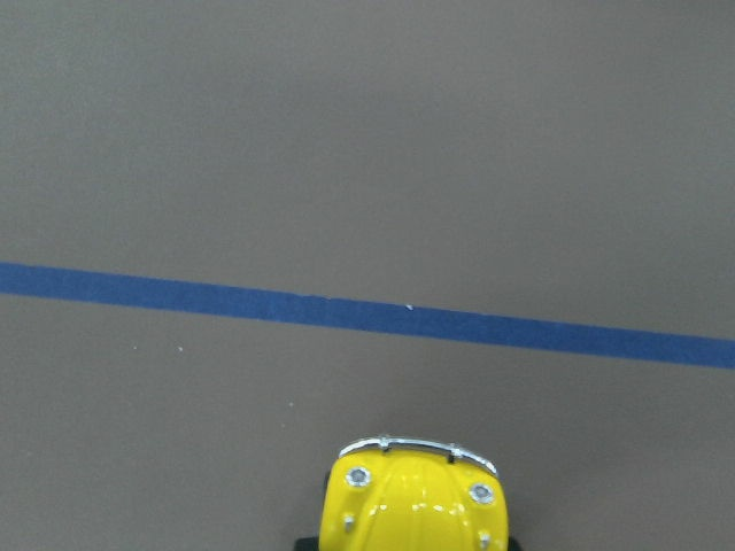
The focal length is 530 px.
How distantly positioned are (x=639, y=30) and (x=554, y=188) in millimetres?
77

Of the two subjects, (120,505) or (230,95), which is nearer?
(120,505)

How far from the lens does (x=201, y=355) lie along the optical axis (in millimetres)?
175

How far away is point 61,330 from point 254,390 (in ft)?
0.21

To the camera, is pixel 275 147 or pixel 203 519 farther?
pixel 275 147

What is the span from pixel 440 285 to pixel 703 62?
0.14m

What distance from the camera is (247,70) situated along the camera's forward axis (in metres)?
0.19

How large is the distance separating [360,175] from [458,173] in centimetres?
3.6

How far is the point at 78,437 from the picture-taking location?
0.17 metres

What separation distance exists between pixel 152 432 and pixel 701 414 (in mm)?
186

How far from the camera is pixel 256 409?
0.17m

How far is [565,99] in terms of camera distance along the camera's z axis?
0.20 m

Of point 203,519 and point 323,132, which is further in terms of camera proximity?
point 323,132

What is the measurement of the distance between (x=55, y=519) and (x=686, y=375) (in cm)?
21.4

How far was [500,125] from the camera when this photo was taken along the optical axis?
19.9 centimetres

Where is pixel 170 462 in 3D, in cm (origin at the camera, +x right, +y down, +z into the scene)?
(-6.3, 5.9, 16.9)

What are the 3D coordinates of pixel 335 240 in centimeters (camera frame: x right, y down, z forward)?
(-1.1, -1.3, 18.6)

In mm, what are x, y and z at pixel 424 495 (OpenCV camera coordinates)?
(14, 52, 128)

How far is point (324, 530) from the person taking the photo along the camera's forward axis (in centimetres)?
12.9

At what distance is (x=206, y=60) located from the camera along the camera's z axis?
0.19m

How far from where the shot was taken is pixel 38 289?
0.17m
